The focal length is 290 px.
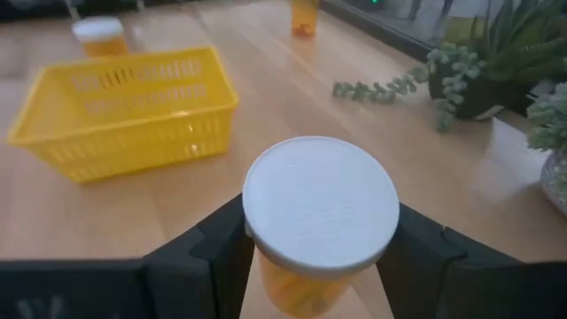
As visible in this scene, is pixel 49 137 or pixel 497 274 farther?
pixel 49 137

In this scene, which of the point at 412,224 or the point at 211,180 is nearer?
the point at 412,224

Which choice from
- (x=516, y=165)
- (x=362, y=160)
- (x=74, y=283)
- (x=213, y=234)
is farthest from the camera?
(x=516, y=165)

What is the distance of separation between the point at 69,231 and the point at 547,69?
382 mm

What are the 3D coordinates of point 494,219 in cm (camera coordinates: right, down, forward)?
(16.5, 4.7, 22.3)

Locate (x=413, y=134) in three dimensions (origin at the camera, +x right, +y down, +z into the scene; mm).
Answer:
(134, -26, 296)

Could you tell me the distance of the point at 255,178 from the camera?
9.0 centimetres

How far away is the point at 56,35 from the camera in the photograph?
43.7cm

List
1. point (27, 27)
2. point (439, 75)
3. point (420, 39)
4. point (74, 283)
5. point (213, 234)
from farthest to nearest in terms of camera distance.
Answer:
point (27, 27) > point (420, 39) > point (439, 75) > point (213, 234) > point (74, 283)

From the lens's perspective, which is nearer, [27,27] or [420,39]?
[420,39]

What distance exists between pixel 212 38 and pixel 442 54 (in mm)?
326

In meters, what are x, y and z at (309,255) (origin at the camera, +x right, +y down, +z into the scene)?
(0.007, 0.025, 0.075)

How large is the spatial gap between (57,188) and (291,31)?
1.304 feet

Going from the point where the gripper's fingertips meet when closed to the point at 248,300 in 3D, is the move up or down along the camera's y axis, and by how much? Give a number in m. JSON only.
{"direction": "down", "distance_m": 0.067}

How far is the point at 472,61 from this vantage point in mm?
264

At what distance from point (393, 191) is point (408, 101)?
28.9cm

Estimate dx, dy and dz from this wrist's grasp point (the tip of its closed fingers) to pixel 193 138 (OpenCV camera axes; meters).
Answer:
(-0.082, -0.035, 0.121)

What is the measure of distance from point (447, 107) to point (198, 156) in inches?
9.50

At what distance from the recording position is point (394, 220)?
0.258 feet

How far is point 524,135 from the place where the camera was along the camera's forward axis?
300 millimetres

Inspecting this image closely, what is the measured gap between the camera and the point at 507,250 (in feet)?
0.669

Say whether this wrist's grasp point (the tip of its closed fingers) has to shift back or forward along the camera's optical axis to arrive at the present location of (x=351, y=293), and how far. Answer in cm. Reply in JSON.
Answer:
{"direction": "forward", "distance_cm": 7.0}

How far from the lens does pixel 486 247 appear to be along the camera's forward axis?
0.064 m

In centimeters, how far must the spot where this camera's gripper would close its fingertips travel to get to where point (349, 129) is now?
20.3

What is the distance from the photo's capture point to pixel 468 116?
30.6 cm

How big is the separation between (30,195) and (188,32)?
0.338 meters

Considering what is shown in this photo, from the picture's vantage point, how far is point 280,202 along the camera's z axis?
0.276ft
